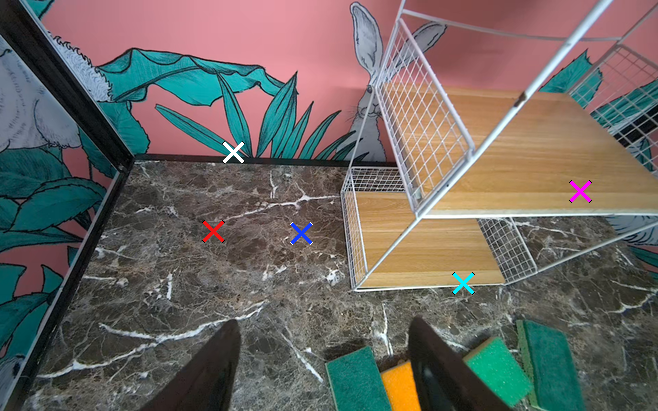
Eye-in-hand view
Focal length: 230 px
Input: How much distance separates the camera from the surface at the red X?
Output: About 16.9in
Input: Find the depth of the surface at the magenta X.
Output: About 9.3in
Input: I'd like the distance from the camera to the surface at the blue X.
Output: About 17.8in
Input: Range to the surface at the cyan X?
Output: About 16.7in
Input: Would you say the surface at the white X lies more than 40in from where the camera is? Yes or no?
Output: No
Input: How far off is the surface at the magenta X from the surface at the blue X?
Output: About 15.0in
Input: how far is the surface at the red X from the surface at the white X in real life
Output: About 7.7in
